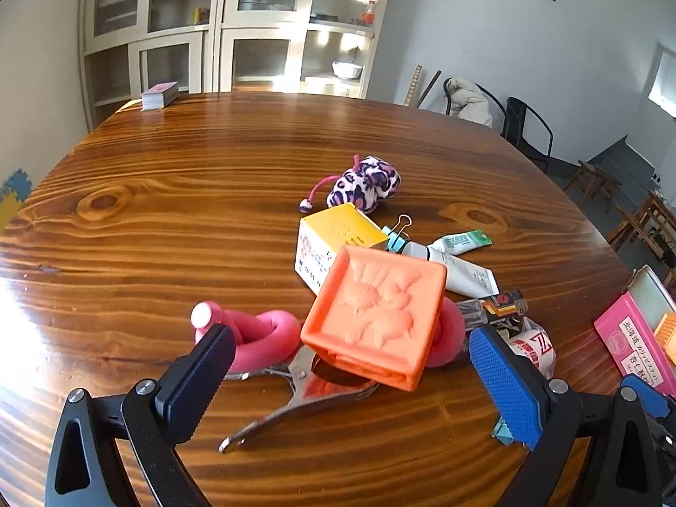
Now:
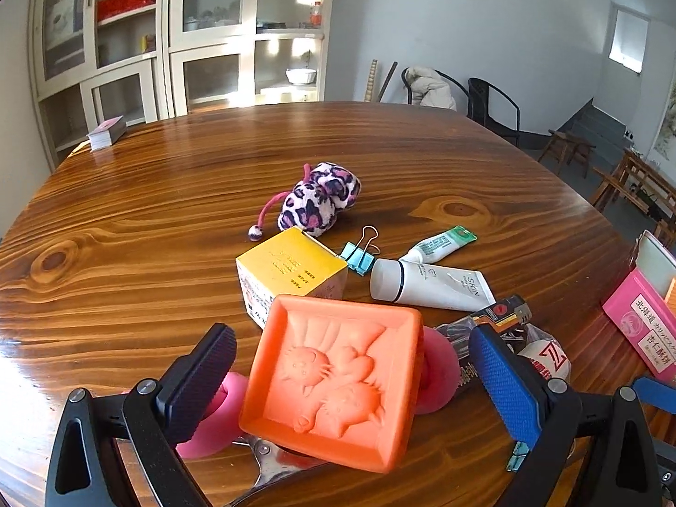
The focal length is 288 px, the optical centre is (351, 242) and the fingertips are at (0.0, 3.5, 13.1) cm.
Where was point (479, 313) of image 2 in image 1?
[485, 298]
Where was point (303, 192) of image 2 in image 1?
[353, 178]
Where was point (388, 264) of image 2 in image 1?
[417, 248]
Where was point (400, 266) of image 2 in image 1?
[427, 251]
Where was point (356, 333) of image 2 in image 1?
[401, 276]
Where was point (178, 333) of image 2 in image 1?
[229, 277]
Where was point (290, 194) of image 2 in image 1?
[341, 178]
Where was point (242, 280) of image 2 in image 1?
[301, 238]
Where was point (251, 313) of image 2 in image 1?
[299, 269]
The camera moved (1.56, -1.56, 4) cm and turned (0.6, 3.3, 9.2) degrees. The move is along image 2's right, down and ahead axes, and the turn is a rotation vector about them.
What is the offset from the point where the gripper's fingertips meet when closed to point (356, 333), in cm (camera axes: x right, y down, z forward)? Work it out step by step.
In image 1: (401, 276)
Lens distortion: small
With the camera's turn undone = (401, 276) rotated by (-0.6, -3.3, -9.2) degrees = (389, 272)
Disparity in y = 272 - 333 = -61 px
Pixels from centre = 272 - 242 = 30 px
Depth = (focal length × move down - pixels from centre × move ahead) / disparity = (288 × (-1.56) - 30 × 4) / (-61) = (-449.28 - 120) / (-61) = -569.28 / (-61) = 9.3 cm
Right of the camera ≈ 0.2 cm
Down from the camera ≈ 3.1 cm
From the fingertips = (right, down, depth) - fingertips = (0.2, 3.1, 9.3) - (0.0, 3.5, 13.1) = (0.2, -0.4, -3.8) cm
Between the fingers? maybe
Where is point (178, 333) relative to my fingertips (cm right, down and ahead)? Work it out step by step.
In image 1: (229, 277)
Lens distortion: too large to triangulate
Depth ≈ 15.9 cm
Right of the camera ≈ -11.5 cm
Down from the camera ≈ 6.0 cm
From the fingertips = (right, down, depth) - fingertips = (-11.5, 6.0, 15.9) - (0.0, 3.5, 13.1) = (-11.5, 2.5, 2.8) cm
Between the fingers? no
